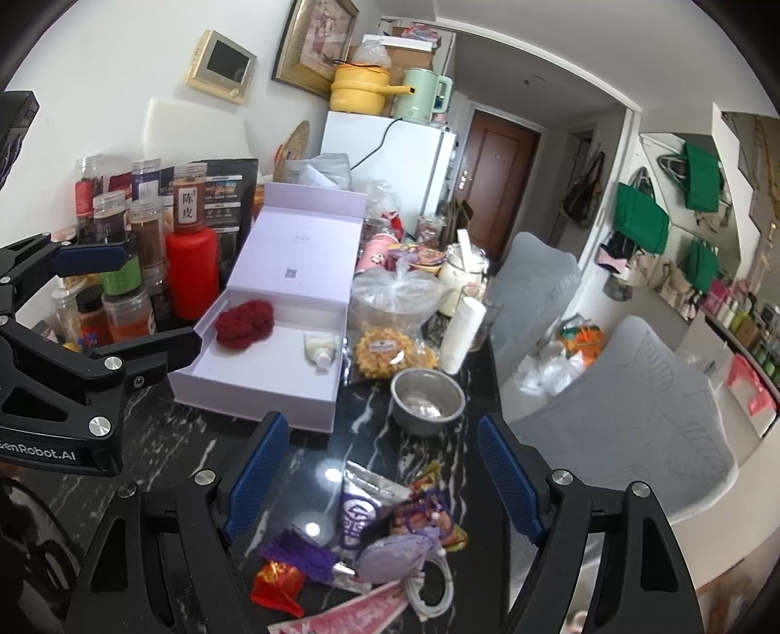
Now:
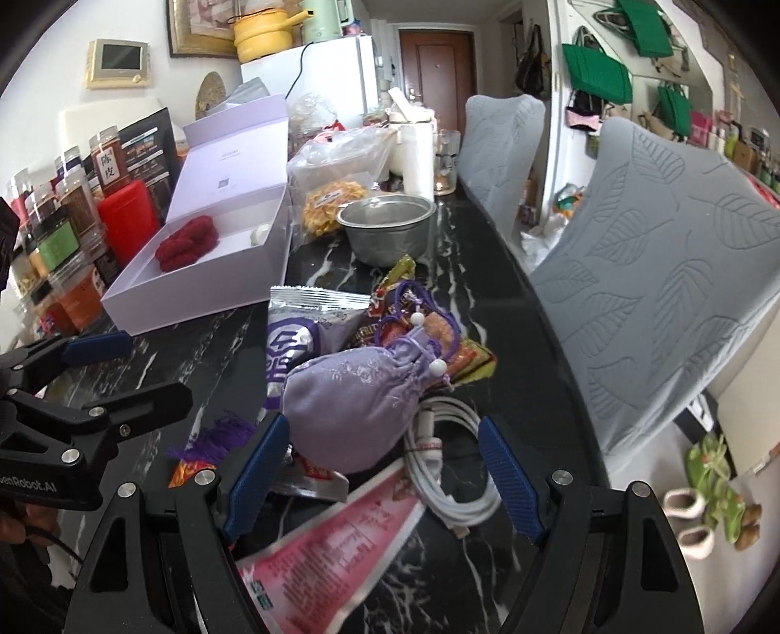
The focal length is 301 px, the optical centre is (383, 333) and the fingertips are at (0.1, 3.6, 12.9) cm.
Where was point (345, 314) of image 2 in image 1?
[394, 500]
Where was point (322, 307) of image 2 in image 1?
[381, 491]
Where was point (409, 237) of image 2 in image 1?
[439, 425]
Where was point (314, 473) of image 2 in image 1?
[354, 579]
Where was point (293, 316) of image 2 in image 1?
[364, 495]
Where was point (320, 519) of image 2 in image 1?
[352, 602]
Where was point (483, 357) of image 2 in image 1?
[461, 538]
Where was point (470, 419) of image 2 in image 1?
[444, 566]
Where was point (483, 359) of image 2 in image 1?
[461, 539]
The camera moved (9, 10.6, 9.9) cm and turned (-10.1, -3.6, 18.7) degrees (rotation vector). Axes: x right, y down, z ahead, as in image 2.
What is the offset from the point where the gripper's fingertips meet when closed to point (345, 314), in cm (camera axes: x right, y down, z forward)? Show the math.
In image 1: (394, 500)
Lens distortion: too large to triangulate
Depth by eye ≈ 16.7 cm
Right of the camera = (x - centre x) · depth / focal length = (345 - 383) · 16.7 / 301 = -2.1 cm
Down from the camera = (y - centre y) · depth / focal length = (314 - 333) · 16.7 / 301 = -1.1 cm
Offset = (right, down, depth) - fingertips = (-2.1, -1.1, 16.7) - (0.1, 3.6, 12.9) = (-2.2, -4.7, 3.8) cm
Between the fingers? no
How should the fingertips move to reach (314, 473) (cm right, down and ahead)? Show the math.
In image 1: (354, 579)
Lens distortion: too large to triangulate
Depth by eye ≈ 14.1 cm
Right of the camera ≈ -3.6 cm
Down from the camera ≈ 7.3 cm
Offset = (right, down, depth) - fingertips = (-3.6, 7.3, 14.1) - (0.1, 3.6, 12.9) = (-3.7, 3.7, 1.2) cm
Between the fingers? no
